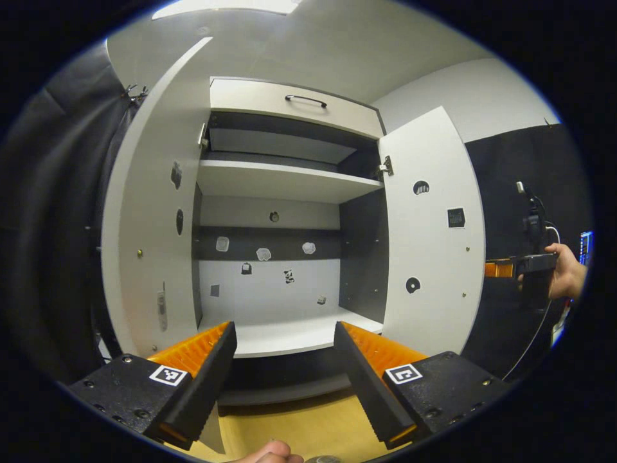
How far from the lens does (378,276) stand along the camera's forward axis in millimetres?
527

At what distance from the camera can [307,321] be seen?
1.834 feet

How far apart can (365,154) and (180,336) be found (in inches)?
26.35

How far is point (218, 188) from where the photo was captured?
19.99 inches

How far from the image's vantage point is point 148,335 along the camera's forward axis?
10.4 cm

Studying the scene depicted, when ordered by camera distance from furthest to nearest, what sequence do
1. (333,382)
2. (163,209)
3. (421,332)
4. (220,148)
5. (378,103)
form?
(378,103)
(220,148)
(333,382)
(421,332)
(163,209)

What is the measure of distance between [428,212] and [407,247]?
10.4 centimetres

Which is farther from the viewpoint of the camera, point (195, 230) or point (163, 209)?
point (195, 230)

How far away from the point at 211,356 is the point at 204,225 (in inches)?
21.09

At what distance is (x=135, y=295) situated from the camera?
9.9cm

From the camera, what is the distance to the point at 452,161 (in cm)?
31.3

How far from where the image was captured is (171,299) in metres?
0.184

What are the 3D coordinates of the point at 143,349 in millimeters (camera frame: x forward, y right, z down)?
(88, -116, 98)

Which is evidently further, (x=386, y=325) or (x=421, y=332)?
(x=386, y=325)

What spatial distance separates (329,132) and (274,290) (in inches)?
21.88

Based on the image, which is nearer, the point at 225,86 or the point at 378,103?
the point at 225,86

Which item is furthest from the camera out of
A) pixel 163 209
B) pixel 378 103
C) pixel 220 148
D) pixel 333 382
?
pixel 378 103

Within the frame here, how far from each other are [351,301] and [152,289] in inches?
23.80

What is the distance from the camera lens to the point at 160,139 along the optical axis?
132 millimetres

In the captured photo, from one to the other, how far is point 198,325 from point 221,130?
596 mm

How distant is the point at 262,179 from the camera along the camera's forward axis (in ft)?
1.535

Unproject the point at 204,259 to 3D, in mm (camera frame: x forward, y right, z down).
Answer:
(535, -301, 92)

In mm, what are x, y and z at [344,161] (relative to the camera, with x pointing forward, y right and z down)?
(696, 136, -287)
